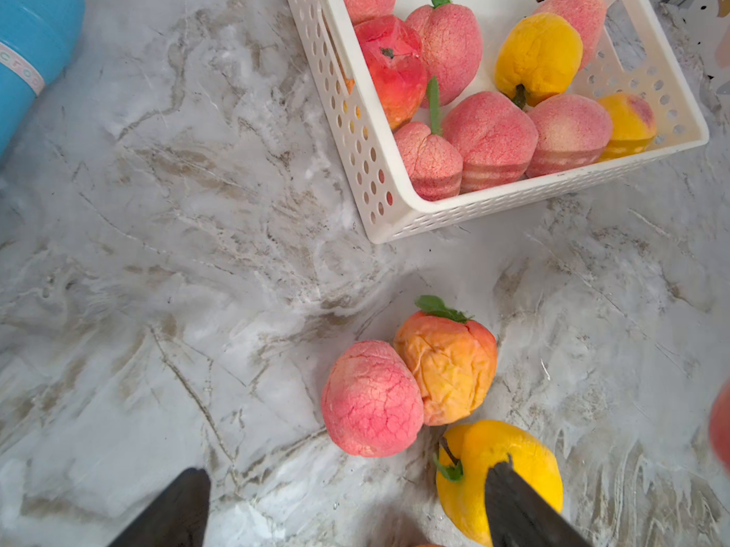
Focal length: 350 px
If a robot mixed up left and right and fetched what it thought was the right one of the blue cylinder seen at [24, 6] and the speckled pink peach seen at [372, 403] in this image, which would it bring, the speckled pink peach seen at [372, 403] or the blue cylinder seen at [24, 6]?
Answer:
the blue cylinder
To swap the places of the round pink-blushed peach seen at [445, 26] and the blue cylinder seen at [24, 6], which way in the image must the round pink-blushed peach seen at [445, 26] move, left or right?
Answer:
left
